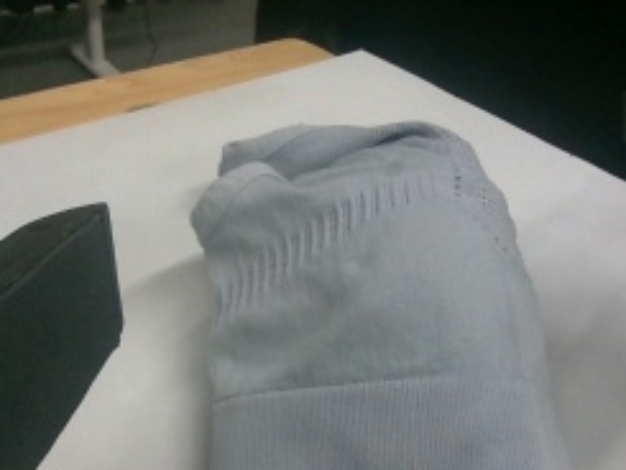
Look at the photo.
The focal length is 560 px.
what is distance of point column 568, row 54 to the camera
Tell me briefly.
Roughly 31.0 inches.
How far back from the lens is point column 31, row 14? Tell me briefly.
Roughly 80.1 inches.
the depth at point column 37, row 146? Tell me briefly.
Depth: 14.9 inches.
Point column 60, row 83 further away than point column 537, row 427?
Yes
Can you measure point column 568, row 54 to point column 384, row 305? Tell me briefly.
29.3 inches
